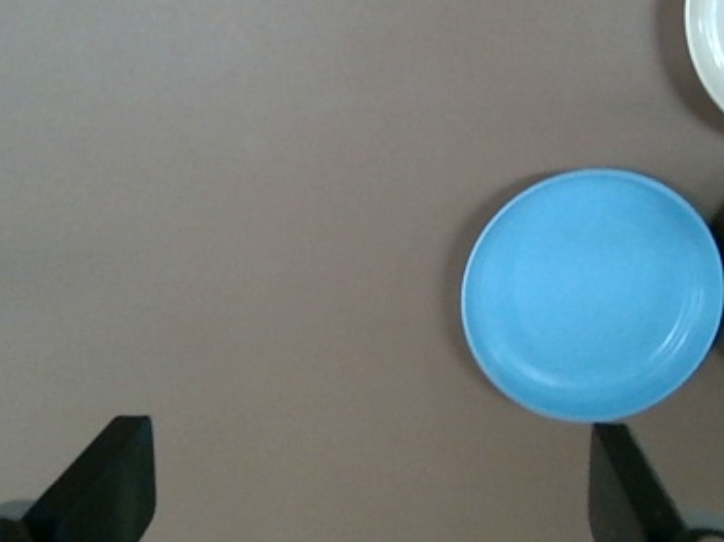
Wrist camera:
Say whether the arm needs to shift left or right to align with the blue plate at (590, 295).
Right for the blue plate at (590, 295).

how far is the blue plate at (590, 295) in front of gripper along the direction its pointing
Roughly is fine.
Roughly 41 cm.

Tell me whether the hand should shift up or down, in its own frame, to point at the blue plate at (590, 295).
Move the gripper down.

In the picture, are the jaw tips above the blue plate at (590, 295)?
No.

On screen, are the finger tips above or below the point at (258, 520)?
The finger tips appear above the point at (258, 520) in the 2D image.

